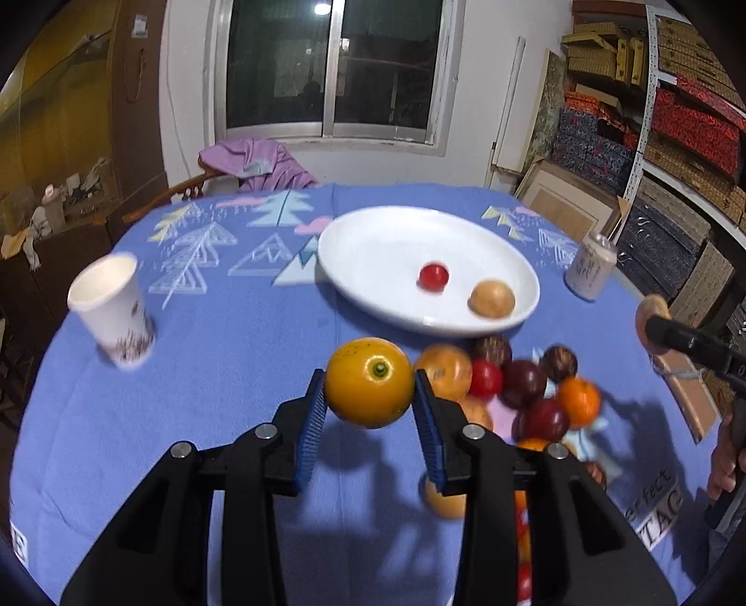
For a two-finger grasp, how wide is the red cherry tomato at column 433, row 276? Approximately 3.0 cm
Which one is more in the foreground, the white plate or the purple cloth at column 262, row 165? The white plate
